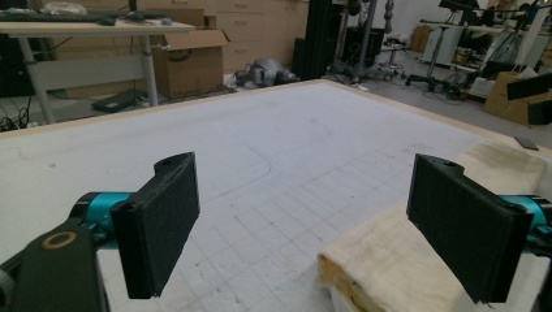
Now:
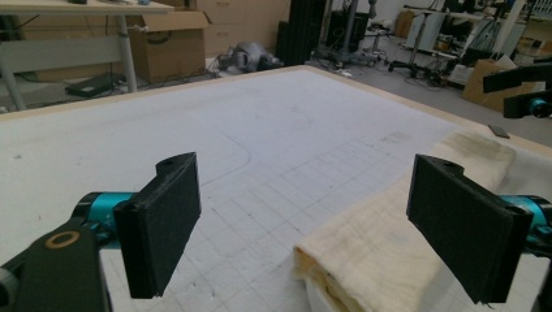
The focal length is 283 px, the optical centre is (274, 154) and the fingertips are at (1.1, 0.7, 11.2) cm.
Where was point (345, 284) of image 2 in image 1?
[372, 293]
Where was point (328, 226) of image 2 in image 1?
[352, 235]
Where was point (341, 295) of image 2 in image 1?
[368, 305]
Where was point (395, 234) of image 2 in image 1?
[420, 245]
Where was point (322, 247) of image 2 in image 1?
[346, 255]
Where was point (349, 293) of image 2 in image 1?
[376, 302]
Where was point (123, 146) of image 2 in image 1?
[147, 155]
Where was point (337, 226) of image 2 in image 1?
[361, 235]
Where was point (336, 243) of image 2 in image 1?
[361, 252]
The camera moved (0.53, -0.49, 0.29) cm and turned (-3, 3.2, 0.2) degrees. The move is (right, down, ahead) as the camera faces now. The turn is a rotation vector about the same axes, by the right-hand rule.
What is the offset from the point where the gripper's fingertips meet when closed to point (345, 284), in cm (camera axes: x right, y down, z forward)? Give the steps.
Match in image 1: (372, 293)
Lens distortion: small
Corrected for the turn = (372, 293) rotated by (3, -3.2, -0.2) degrees = (353, 273)
Parallax in y = 273 - 284 = -11 px
Pixels from centre = 273 - 154 = 119 px
Depth = (focal length × move down - pixels from centre × move ahead) / parallax = (283 × (-0.49) - 119 × 0.29) / (-11) = (-138.67 - 34.51) / (-11) = -173.18 / (-11) = 15.7 cm
Right of the camera = (x - centre x) × depth / focal length = (345 - 274) × 15.7 / 283 = 3.9 cm
Down from the camera = (y - centre y) × depth / focal length = (284 - 154) × 15.7 / 283 = 7.2 cm
Offset = (right, down, depth) - fingertips = (3.9, 7.2, 15.7) - (1.1, 0.7, 11.2) = (2.8, 6.5, 4.5) cm
Between the fingers? no
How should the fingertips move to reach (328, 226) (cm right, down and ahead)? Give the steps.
Match in image 1: (352, 235)
Lens distortion: small
Corrected for the turn = (352, 235) rotated by (3, -3.2, -0.2) degrees = (335, 218)
Parallax in y = 218 - 226 = -8 px, too small to triangulate
Depth by eye ≈ 19.4 cm
Right of the camera = (x - centre x) × depth / focal length = (328 - 274) × 19.4 / 283 = 3.7 cm
Down from the camera = (y - centre y) × depth / focal length = (226 - 154) × 19.4 / 283 = 4.9 cm
Offset = (right, down, depth) - fingertips = (3.7, 4.9, 19.4) - (1.1, 0.7, 11.2) = (2.6, 4.2, 8.2) cm
Between the fingers? no
